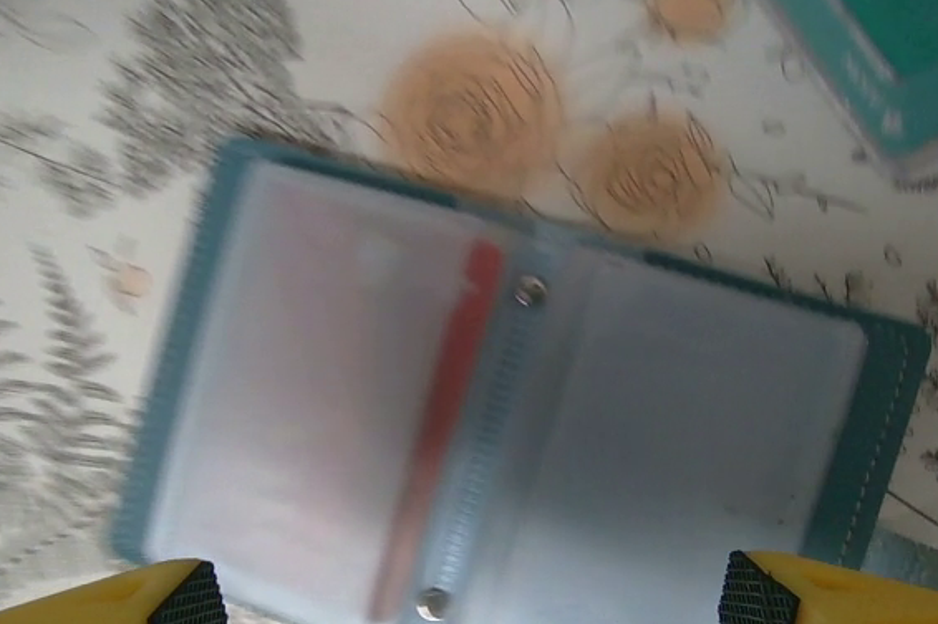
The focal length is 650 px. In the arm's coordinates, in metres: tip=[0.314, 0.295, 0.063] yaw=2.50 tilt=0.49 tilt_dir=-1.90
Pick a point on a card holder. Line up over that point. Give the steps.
Card holder: pixel (509, 456)
Spot straight below the gripper: (500, 518)
Offset right in the picture ≈ 0.003 m
Offset up in the picture ≈ 0.013 m
Picture right, in the arm's axes = (cos(yaw), sin(yaw)) = (cos(2.50), sin(2.50)) = (-0.801, 0.598)
Picture up, in the arm's axes = (-sin(yaw), cos(yaw)) = (-0.598, -0.801)
Move = offset right * picture right + offset up * picture up = 0.003 * (-0.801, 0.598) + 0.013 * (-0.598, -0.801) = (-0.010, -0.009) m
New position = tip + move = (0.314, 0.295) + (-0.010, -0.009) = (0.304, 0.286) m
Length of the move = sqrt((-0.010)^2 + (-0.009)^2) = 0.013 m
Lined up already (within 0.02 m)? 0.013 < 0.02, so yes
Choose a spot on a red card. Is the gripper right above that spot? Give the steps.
Red card: pixel (436, 441)
Spot straight below the gripper: (500, 518)
Offset right in the picture ≈ -0.013 m
Offset up in the picture ≈ 0.015 m
Picture right, in the arm's axes = (cos(yaw), sin(yaw)) = (cos(2.50), sin(2.50)) = (-0.801, 0.598)
Picture up, in the arm's axes = (-sin(yaw), cos(yaw)) = (-0.598, -0.801)
Move = offset right * picture right + offset up * picture up = -0.013 * (-0.801, 0.598) + 0.015 * (-0.598, -0.801) = (0.001, -0.020) m
New position = tip + move = (0.314, 0.295) + (0.001, -0.020) = (0.315, 0.275) m
Length of the move = sqrt(0.001^2 + (-0.020)^2) = 0.02002 m
Lined up (within 0.02 m)? 0.02002 >= 0.02, so no
